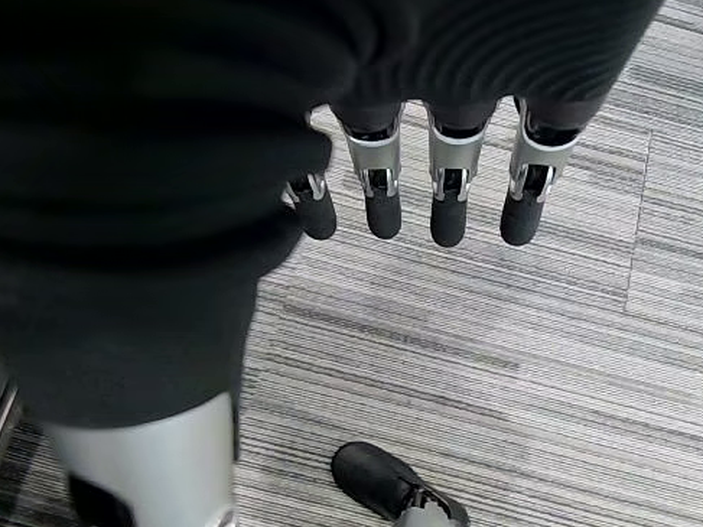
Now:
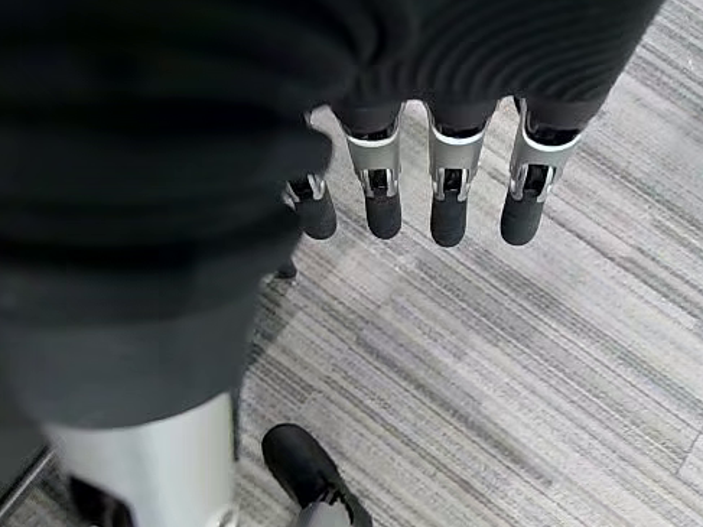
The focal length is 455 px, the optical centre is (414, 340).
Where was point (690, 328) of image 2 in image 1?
[587, 180]
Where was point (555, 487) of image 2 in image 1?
[523, 367]
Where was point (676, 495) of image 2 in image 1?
[632, 331]
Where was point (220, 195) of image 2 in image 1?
on the gripper
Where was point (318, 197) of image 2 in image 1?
on the gripper
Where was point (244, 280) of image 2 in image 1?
on the gripper
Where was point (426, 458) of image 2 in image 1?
[395, 390]
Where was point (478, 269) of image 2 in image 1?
hidden
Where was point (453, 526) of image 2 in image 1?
[445, 441]
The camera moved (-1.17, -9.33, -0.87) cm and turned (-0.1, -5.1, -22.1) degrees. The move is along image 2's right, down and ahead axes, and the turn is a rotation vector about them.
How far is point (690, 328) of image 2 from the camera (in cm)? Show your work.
Match in image 1: (587, 180)
Lens distortion: small
Corrected for the turn = (587, 180) rotated by (0.1, 5.1, 22.1) degrees = (685, 260)
Parallax in y = 260 − 328 = -68 px
Pixels from centre = 260 − 340 = -80 px
Depth = (focal length × move down − pixels from centre × move ahead) / parallax = (455 × (-9.33) − (-80) × (-0.87)) / (-68) = (-4245.15 − 69.6) / (-68) = -4314.75 / (-68) = 63.5 cm
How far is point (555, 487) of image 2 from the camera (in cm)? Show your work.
Match in image 1: (523, 367)
Lens distortion: small
Corrected for the turn = (523, 367) rotated by (0.1, 5.1, 22.1) degrees = (547, 415)
Parallax in y = 415 − 487 = -72 px
Pixels from centre = 415 − 340 = 75 px
Depth = (focal length × move down − pixels from centre × move ahead) / parallax = (455 × (-9.33) − 75 × (-0.87)) / (-72) = (-4245.15 − (-65.25)) / (-72) = -4179.9 / (-72) = 58.1 cm
